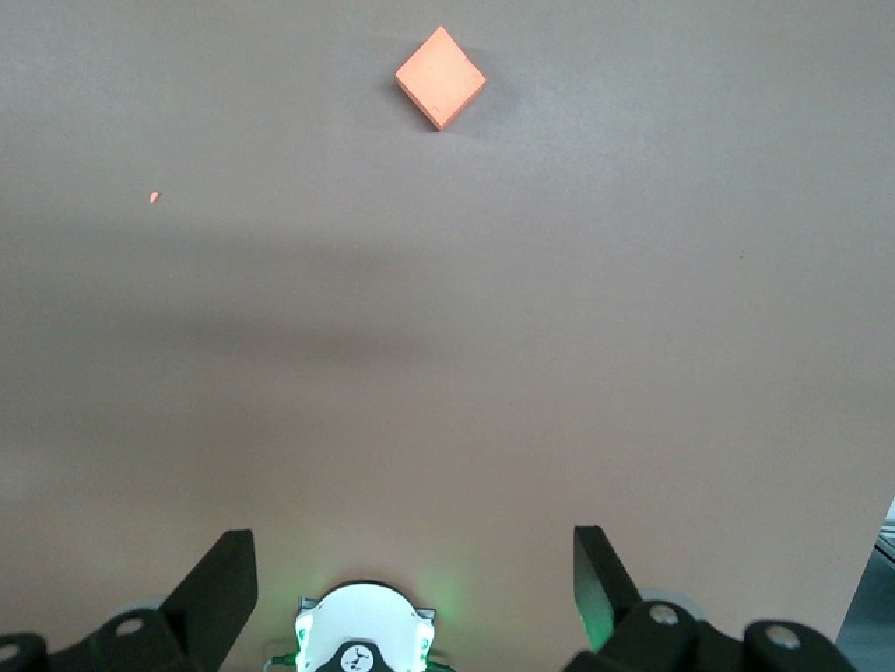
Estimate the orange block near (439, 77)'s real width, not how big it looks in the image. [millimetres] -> 67 millimetres
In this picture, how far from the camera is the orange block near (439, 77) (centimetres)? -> 51.1 centimetres
